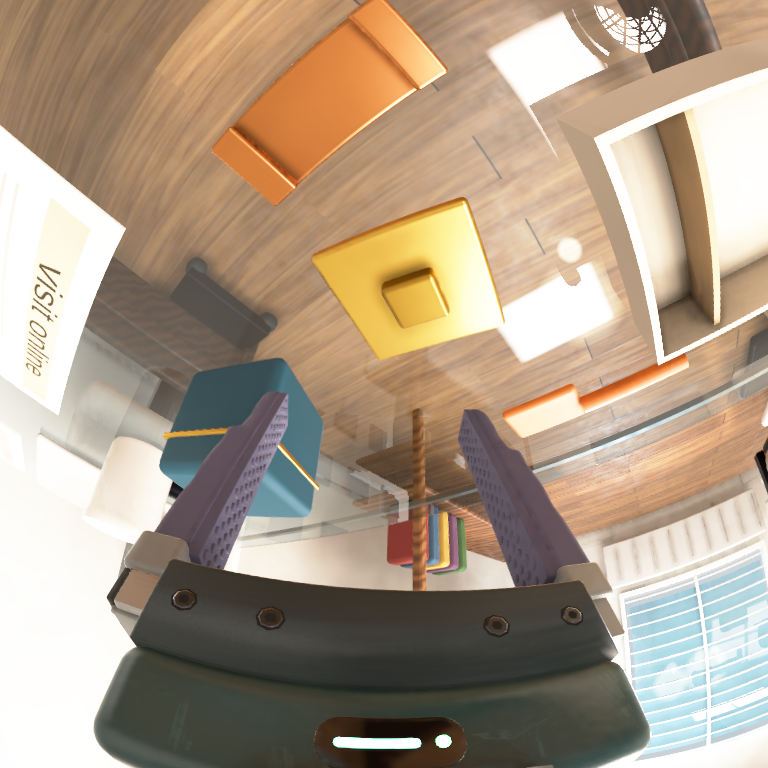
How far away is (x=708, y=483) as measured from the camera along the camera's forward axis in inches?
96.72

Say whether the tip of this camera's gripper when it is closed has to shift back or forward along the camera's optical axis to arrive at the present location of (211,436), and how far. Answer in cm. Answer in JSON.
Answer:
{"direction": "forward", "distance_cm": 4.3}

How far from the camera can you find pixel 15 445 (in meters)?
0.45

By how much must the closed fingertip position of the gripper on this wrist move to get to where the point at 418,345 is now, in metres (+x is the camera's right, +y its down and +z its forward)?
(0.026, -0.039, 0.059)

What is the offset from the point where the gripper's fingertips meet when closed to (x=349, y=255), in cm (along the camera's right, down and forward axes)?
(-1.3, -8.1, 1.1)

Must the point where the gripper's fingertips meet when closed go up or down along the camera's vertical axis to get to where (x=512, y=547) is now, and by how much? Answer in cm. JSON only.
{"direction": "down", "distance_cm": 3.2}

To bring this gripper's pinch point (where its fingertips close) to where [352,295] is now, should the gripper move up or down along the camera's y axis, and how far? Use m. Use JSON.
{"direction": "up", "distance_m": 0.065}

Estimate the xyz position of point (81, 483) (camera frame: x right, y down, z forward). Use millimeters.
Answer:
(-574, 189, 510)

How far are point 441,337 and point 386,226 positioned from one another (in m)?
0.08

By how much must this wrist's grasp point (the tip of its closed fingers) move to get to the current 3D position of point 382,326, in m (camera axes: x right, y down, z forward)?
(0.003, -0.050, 0.048)

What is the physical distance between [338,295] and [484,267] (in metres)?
0.08

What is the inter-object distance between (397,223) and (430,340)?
80mm

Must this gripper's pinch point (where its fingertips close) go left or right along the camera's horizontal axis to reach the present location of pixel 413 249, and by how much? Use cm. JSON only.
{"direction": "right", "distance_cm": 1.9}

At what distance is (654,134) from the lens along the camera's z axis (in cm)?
11.2

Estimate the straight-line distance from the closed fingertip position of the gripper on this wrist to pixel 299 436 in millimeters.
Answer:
102

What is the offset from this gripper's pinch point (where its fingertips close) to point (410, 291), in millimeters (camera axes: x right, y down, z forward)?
(18, -63, 15)

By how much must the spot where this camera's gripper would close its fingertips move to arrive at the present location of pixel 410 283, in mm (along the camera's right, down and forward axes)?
(17, -66, 12)

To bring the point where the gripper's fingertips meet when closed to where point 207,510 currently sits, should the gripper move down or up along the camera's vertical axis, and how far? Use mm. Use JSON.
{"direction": "down", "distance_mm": 17}

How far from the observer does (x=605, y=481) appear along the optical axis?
222.1 centimetres

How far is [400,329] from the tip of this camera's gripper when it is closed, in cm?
7.0
